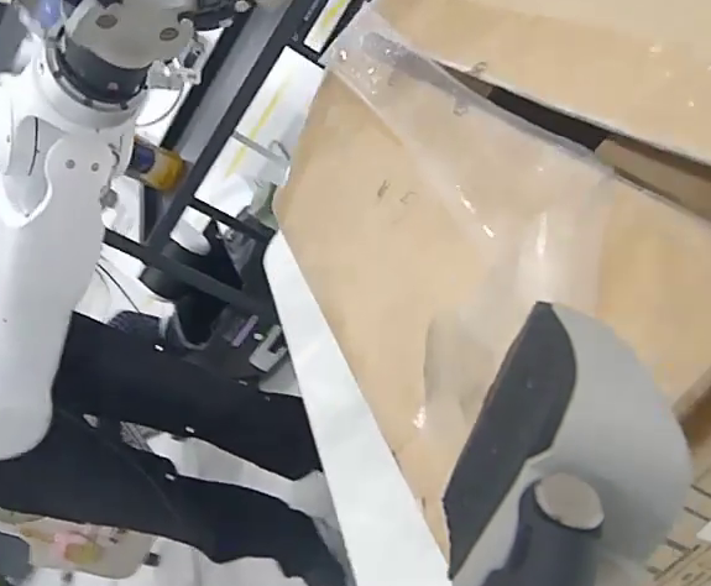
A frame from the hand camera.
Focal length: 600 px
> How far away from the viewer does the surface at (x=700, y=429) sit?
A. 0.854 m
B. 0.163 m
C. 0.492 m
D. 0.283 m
B
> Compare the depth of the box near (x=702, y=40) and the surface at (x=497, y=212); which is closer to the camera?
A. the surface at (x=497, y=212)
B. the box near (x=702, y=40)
B
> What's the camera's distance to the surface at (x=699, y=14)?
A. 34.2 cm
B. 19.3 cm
B
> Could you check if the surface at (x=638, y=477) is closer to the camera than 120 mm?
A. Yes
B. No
A
